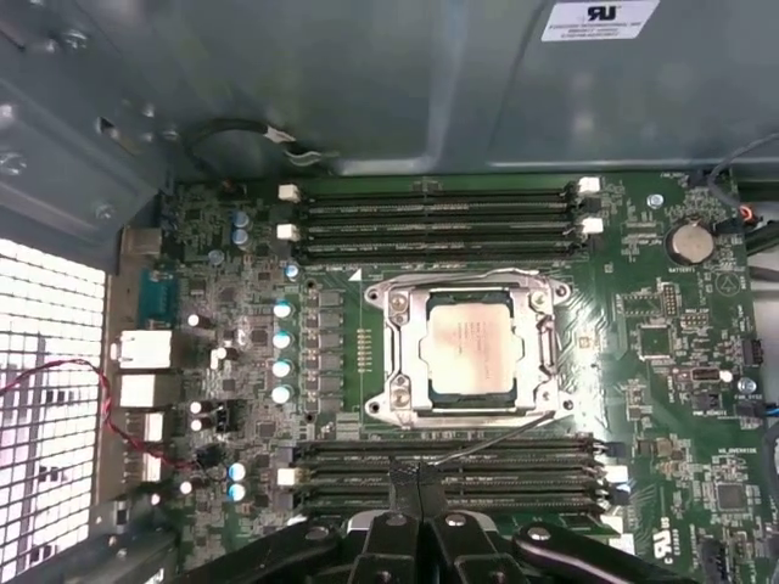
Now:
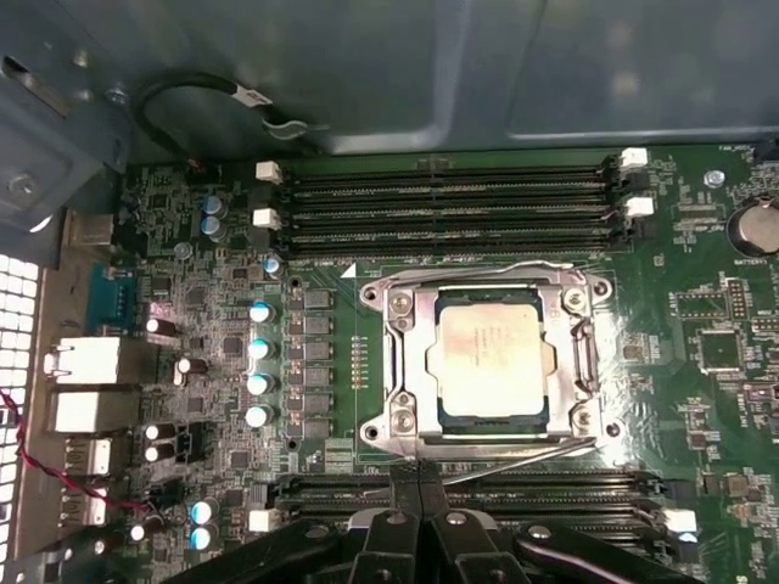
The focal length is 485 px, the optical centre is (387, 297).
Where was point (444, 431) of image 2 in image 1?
[434, 406]
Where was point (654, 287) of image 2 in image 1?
[604, 290]
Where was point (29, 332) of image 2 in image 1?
[100, 326]
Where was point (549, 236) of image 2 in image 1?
[520, 247]
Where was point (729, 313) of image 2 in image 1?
[663, 311]
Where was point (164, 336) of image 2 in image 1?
[201, 328]
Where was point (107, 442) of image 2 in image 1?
[160, 415]
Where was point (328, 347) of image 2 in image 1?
[338, 338]
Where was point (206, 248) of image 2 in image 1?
[235, 255]
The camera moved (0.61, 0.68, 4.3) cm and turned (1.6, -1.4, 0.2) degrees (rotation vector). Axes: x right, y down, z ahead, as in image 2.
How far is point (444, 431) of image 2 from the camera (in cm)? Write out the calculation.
Same point in image 1: (434, 406)
Lens distortion: small
With the camera's turn undone = (434, 406) rotated by (-1.6, 1.4, -0.2) degrees = (447, 420)
Shift in y = 420 - 431 = -11 px
Pixels from centre = 420 - 297 = 123 px
Depth = (focal length × move down - pixels from centre × move ahead) / shift = (485 × 0.68 - 123 × 4.3) / (-11) = (329.8 - 528.9) / (-11) = -199.1 / (-11) = 18.1 cm
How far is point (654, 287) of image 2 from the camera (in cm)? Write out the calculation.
Same point in image 1: (604, 290)
Lens distortion: small
With the camera's turn undone = (604, 290) rotated by (-1.6, 1.4, -0.2) degrees = (618, 303)
Shift in x = 618 - 654 = -36 px
Pixels from centre = 618 - 387 = 231 px
Depth = (focal length × move right - pixels from centre × move ahead) / shift = (485 × 0.61 - 231 × 4.3) / (-36) = (295.85 - 993.3) / (-36) = -697.45 / (-36) = 19.4 cm
